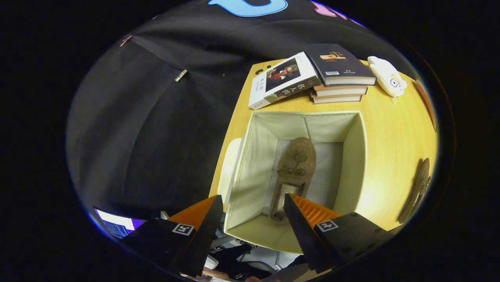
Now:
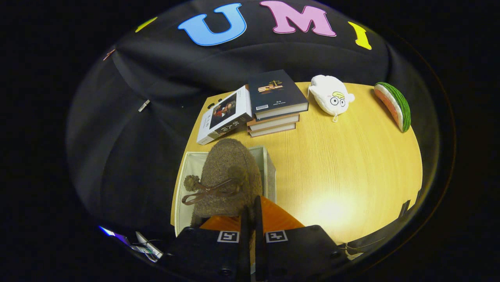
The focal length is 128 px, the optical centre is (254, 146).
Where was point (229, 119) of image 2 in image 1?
[293, 81]
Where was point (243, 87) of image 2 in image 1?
[302, 54]
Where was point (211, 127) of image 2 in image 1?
[267, 89]
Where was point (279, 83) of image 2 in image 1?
[341, 55]
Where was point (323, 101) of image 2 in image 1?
[384, 80]
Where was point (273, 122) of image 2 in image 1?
[341, 91]
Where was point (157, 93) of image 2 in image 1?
[195, 63]
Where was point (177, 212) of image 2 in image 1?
[229, 191]
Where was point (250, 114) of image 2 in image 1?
[319, 78]
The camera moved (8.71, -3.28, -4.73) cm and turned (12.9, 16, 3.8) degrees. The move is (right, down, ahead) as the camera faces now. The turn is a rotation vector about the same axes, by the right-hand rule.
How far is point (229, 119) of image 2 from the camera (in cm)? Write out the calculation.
Same point in image 1: (293, 81)
Lens distortion: too large to triangulate
Estimated depth ~ 41.1 cm
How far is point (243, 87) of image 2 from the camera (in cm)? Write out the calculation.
Same point in image 1: (302, 54)
Lens distortion: too large to triangulate
Estimated depth ~ 45.1 cm
